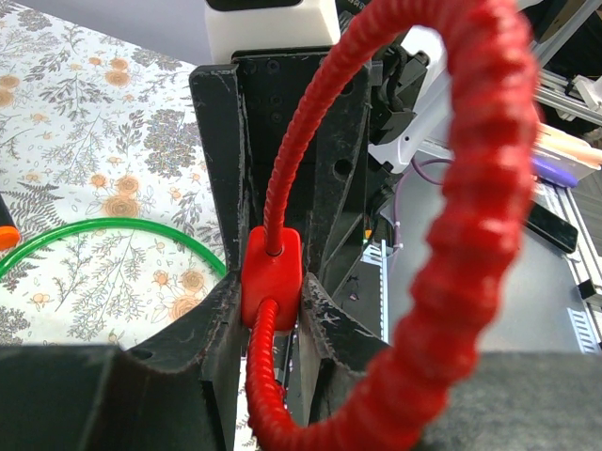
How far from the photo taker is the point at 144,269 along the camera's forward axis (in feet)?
1.593

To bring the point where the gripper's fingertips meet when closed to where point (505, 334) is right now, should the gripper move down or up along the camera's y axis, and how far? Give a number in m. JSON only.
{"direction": "down", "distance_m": 0.144}

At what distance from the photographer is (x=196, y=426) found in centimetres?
6.0

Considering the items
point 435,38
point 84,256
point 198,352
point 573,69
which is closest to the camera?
point 198,352

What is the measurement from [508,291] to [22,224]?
2.349 ft

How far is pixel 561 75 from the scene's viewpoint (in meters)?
1.311

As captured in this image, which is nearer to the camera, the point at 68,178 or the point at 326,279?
the point at 326,279

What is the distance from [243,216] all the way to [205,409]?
0.365 feet

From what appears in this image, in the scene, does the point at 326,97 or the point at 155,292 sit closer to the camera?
the point at 326,97

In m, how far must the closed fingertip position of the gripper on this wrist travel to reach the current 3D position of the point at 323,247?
0.032

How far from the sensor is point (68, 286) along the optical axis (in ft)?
1.447

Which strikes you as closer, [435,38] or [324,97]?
[324,97]

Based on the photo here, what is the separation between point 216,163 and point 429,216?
0.608 meters

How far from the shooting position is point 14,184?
0.491m

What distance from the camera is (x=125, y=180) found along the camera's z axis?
21.73 inches

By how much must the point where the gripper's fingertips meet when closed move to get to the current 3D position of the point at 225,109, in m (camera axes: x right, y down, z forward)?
(-0.020, -0.069, 0.019)

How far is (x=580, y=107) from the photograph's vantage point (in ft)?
3.951

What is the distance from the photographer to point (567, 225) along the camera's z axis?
82.1 centimetres

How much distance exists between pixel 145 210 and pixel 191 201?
6.6cm

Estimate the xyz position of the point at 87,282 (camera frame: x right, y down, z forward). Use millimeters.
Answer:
(-248, 66, 452)

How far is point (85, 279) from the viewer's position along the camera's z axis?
453 mm

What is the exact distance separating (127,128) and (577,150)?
928 mm

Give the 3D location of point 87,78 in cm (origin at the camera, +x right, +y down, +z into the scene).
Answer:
(-35.4, -24.4, 64.7)

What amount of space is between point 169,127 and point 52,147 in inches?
6.93

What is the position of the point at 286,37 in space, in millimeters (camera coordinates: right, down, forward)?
(-7, -81, 173)

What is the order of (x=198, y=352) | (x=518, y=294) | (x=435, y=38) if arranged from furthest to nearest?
(x=518, y=294), (x=435, y=38), (x=198, y=352)

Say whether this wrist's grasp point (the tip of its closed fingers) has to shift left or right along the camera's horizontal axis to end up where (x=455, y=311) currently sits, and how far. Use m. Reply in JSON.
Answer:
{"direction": "right", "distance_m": 0.027}
